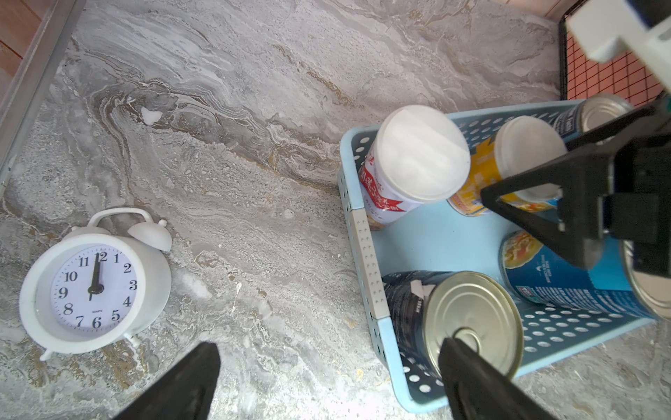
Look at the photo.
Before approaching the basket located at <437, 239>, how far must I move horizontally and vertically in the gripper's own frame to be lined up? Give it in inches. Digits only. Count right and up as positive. 4.9, -2.5
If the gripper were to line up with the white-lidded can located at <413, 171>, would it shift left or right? right
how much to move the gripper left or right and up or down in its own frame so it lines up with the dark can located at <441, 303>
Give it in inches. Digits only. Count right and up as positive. 2.9, -1.2
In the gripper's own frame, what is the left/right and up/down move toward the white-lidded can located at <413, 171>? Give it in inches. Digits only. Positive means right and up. 2.1, 1.6
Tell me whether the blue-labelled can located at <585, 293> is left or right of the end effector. right
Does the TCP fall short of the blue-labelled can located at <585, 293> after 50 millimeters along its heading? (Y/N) Y.
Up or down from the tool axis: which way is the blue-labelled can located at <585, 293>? down
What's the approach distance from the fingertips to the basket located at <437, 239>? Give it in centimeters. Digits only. 17.2
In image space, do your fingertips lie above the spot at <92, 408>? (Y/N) Y.
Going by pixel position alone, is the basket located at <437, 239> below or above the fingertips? Above.
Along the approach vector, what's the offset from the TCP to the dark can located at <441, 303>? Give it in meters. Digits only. 0.051
